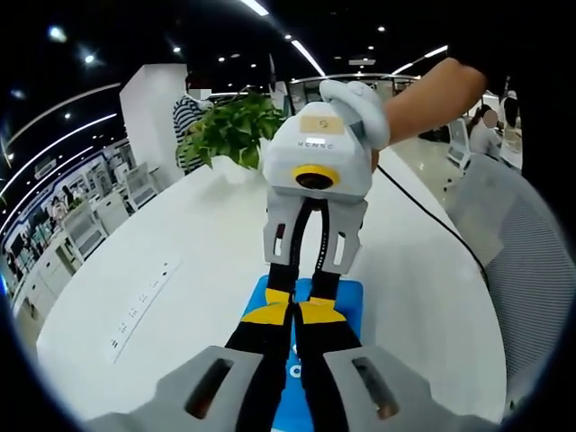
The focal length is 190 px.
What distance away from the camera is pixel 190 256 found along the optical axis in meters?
0.36

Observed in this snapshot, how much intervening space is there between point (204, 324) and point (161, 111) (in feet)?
10.82

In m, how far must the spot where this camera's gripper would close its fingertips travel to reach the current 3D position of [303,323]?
0.04

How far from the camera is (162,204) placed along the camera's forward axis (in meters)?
0.70

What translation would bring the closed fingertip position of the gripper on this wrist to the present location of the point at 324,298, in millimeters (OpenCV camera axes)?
(22, 6, 24)

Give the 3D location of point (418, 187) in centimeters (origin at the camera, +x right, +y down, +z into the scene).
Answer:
(35.3, -8.3, 44.6)

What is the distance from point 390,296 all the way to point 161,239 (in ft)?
1.82

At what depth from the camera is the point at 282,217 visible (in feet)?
0.52

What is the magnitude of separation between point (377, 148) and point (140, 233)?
0.71 m

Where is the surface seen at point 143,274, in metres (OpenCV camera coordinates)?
(-0.344, 0.134, 0.326)

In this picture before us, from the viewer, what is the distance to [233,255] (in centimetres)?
34.9

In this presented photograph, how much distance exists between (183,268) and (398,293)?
0.39m

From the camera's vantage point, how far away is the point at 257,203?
0.52 m

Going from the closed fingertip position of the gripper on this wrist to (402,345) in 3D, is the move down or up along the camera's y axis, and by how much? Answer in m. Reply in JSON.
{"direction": "down", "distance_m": 0.089}

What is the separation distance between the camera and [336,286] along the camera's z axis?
142 millimetres

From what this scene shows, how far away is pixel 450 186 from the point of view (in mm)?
1867

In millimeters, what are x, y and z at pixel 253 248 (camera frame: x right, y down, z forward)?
(-75, 61, 356)

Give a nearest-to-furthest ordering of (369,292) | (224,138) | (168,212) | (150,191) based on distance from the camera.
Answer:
1. (369,292)
2. (224,138)
3. (168,212)
4. (150,191)

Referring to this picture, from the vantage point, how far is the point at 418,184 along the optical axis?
1.526 ft

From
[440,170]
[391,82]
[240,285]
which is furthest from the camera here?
[391,82]

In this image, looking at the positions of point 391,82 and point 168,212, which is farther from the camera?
point 391,82

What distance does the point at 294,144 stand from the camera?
0.10 metres

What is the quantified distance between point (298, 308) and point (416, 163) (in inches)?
136.04

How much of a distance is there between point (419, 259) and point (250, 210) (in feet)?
1.33

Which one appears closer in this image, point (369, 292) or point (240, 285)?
point (369, 292)

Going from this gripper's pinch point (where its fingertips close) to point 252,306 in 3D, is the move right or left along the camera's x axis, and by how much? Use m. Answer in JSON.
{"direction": "left", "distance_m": 0.048}
